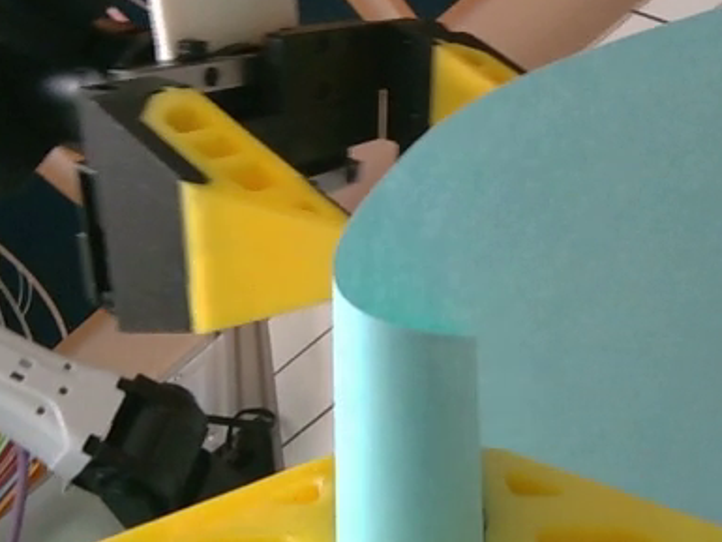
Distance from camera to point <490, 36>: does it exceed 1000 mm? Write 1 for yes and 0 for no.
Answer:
0
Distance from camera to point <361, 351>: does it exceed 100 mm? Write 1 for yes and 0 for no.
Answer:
0
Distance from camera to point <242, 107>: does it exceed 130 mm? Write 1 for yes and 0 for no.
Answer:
1
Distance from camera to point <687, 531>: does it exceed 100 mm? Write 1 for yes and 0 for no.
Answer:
0
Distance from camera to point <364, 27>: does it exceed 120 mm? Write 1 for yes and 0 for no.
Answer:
1
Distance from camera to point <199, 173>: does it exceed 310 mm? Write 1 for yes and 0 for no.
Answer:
0
